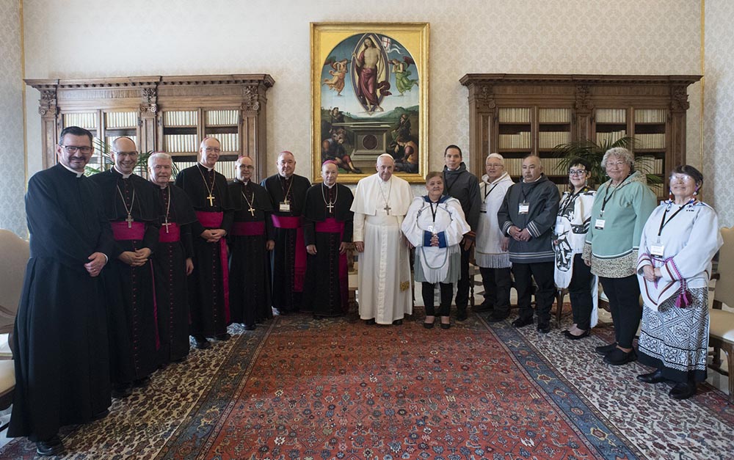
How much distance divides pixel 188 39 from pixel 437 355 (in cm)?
644

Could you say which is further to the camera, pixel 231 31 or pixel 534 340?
pixel 231 31

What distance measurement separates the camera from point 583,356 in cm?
370

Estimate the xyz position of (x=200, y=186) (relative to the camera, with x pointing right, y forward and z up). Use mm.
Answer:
(-1605, 4082, 418)

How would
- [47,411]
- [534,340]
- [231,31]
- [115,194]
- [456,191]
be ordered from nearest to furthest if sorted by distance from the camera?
[47,411] < [115,194] < [534,340] < [456,191] < [231,31]

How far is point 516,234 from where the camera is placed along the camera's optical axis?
4.36 m

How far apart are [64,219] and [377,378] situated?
233cm

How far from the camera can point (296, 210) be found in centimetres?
504

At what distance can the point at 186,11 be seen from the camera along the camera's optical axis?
6961mm

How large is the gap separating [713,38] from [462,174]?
5622mm

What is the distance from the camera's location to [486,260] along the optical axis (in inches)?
194

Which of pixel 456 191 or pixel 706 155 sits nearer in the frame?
pixel 456 191

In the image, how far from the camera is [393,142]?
7.06 meters

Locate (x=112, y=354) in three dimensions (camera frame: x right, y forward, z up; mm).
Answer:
(-1773, 2947, -870)

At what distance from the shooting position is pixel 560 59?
7094 mm

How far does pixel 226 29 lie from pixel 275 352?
18.5ft

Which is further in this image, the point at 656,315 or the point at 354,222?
the point at 354,222

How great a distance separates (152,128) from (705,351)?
7323 millimetres

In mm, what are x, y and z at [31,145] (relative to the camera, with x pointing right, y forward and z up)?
(-5582, 7043, 1406)

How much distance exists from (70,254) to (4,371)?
73 cm

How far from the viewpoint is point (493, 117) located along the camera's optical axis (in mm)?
6828

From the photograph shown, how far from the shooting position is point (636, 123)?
6.97m

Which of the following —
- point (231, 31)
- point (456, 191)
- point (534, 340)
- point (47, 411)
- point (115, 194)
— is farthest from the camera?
point (231, 31)
